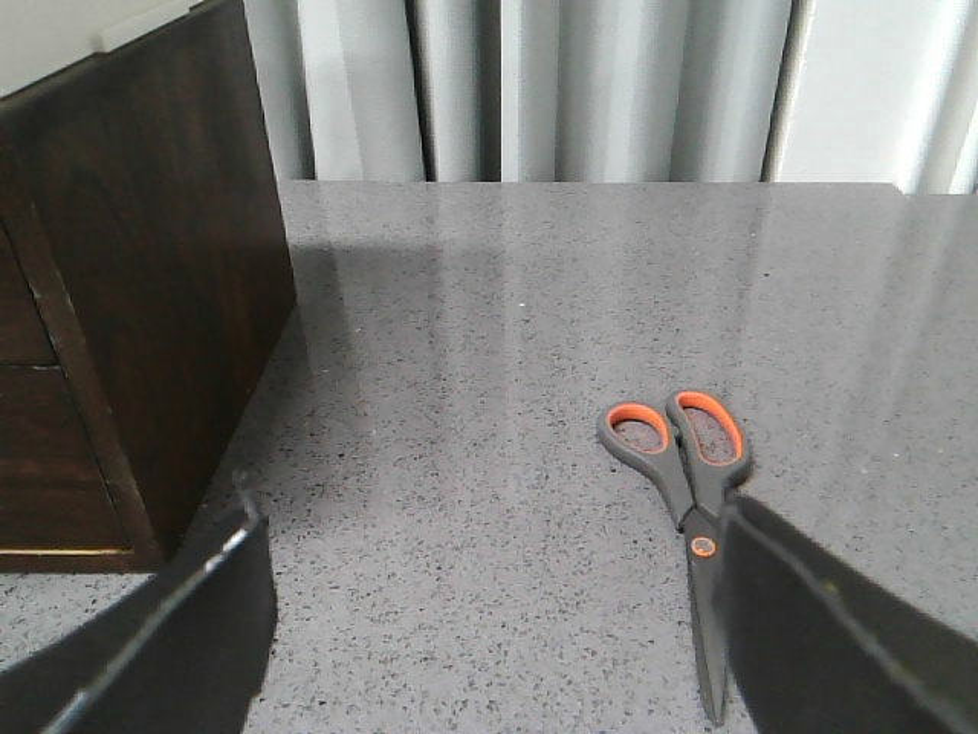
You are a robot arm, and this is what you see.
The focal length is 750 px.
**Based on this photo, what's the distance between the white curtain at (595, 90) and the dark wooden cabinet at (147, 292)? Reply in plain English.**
Straight-line distance, the white curtain at (595, 90) to the dark wooden cabinet at (147, 292): 51.2 centimetres.

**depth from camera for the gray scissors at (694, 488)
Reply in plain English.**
From the lens, the gray scissors at (694, 488) is about 37.2 centimetres away.

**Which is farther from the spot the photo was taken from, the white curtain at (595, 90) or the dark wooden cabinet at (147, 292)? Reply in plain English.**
From the camera's viewpoint, the farther of the white curtain at (595, 90) and the dark wooden cabinet at (147, 292) is the white curtain.

